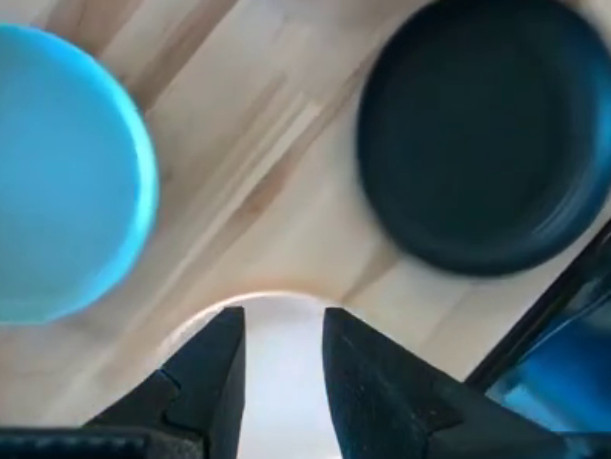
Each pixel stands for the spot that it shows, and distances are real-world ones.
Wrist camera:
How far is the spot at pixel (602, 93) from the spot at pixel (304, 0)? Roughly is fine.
9 in.
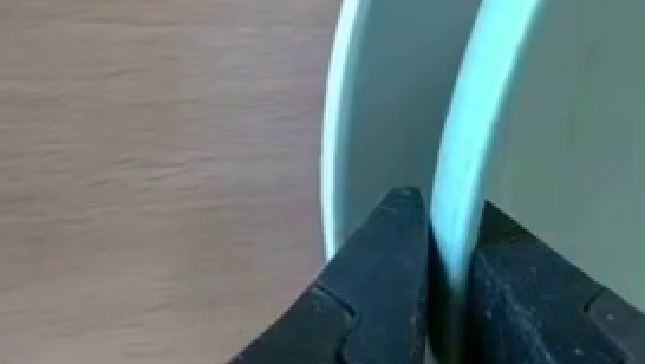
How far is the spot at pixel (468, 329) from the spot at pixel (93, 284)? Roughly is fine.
3 in.
